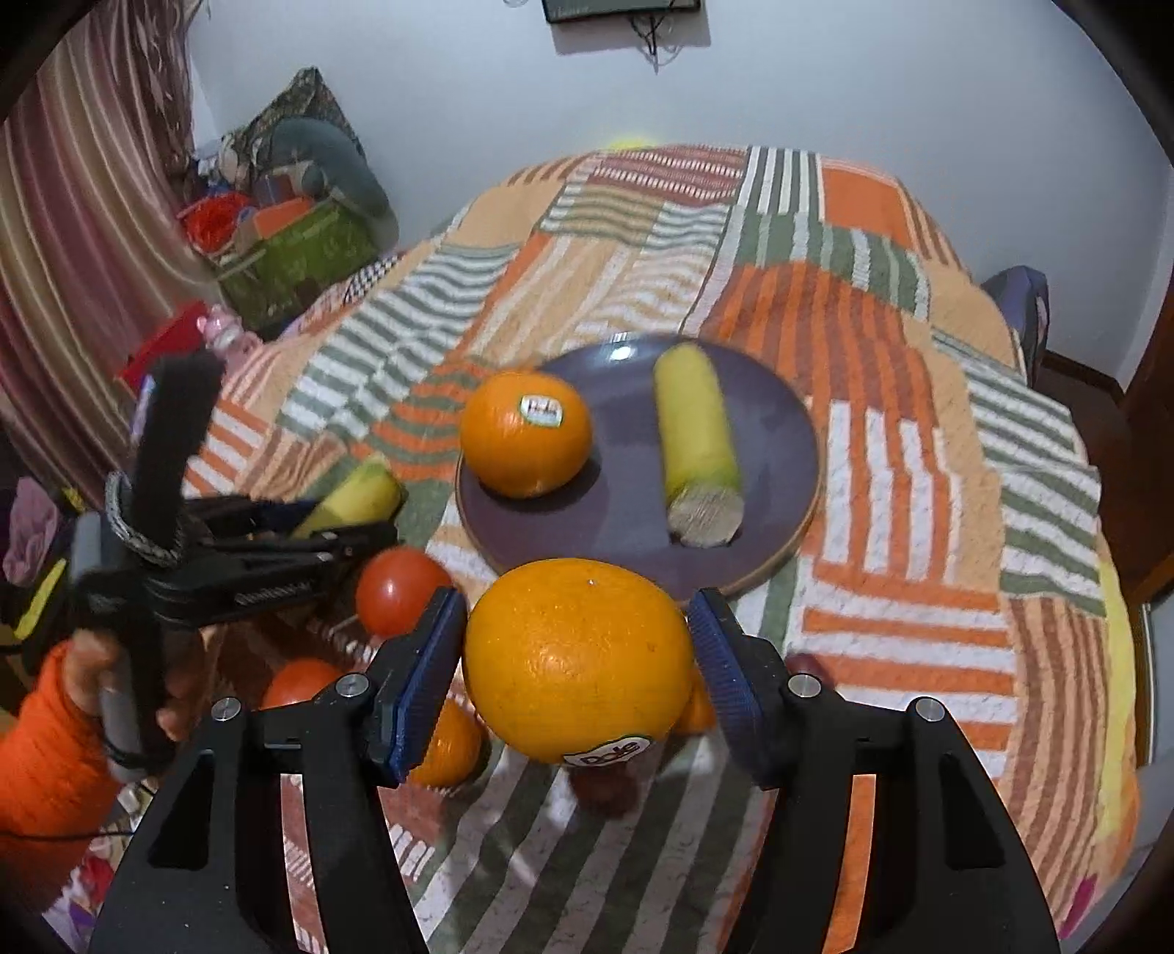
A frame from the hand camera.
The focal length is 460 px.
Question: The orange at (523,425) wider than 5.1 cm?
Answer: yep

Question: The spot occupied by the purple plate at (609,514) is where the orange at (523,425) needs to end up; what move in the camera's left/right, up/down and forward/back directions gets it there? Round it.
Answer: 4 cm right / 4 cm down / 2 cm forward

